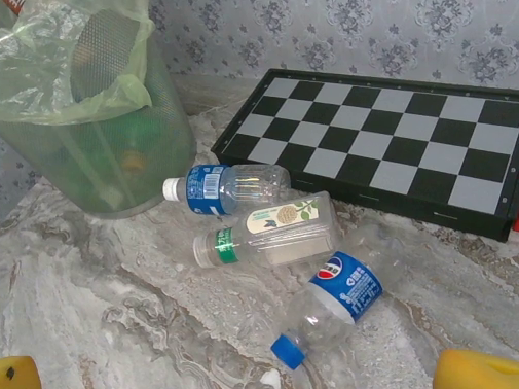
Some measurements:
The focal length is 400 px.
If the blue-capped Pepsi bottle at x=334, y=301 is nudged a bit to the right in the camera view, does the horizontal gap between it and the blue-labelled bottle at x=226, y=188 shrink? no
If each object's y is its pixel distance from the top edge of the image, which is farther from zero, the blue-labelled bottle at x=226, y=188 or the blue-capped Pepsi bottle at x=334, y=301? the blue-capped Pepsi bottle
To separate the blue-capped Pepsi bottle at x=334, y=301 from the gripper, is it good advice to move the blue-capped Pepsi bottle at x=334, y=301 toward the camera image's right? yes
